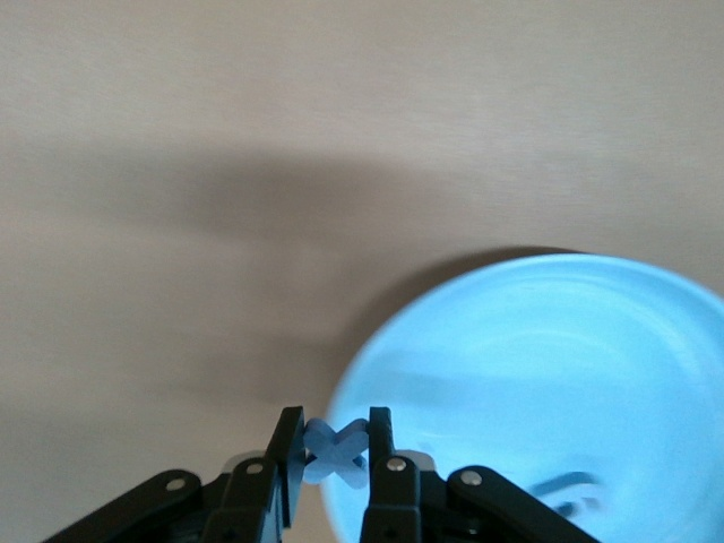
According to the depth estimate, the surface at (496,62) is 0.18 m from the camera.
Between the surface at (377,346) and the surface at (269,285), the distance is 0.06 m.
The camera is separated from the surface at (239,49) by 0.18 m.
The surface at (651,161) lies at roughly 0.18 m from the camera.
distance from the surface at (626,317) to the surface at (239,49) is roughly 0.20 m
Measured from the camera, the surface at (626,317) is 0.19 m away.
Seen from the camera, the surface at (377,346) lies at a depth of 0.18 m.
